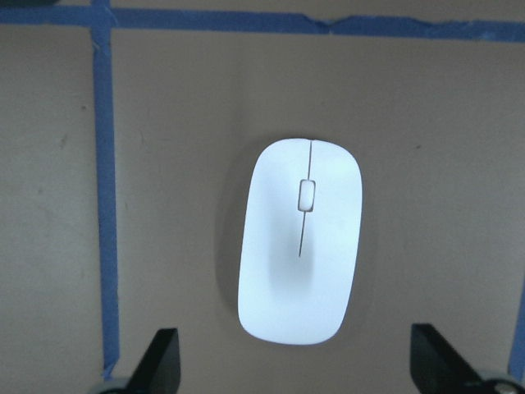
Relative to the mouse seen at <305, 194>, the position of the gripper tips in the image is lower.
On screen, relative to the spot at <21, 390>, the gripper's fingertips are higher.
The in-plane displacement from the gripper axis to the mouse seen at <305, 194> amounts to 0.9cm right and 5.5cm up.
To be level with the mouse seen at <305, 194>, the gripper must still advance 3.6cm.
